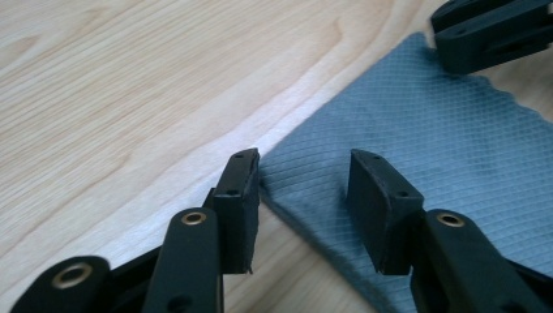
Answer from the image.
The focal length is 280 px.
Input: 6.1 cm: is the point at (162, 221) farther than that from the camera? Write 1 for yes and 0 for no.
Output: 1
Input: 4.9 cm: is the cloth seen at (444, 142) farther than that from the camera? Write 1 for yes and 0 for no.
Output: 1
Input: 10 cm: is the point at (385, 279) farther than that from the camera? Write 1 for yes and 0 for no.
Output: 0
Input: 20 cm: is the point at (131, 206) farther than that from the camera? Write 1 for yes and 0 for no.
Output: 0
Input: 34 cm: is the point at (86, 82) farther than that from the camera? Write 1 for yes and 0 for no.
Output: 0
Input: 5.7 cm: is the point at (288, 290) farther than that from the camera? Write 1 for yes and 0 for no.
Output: 1
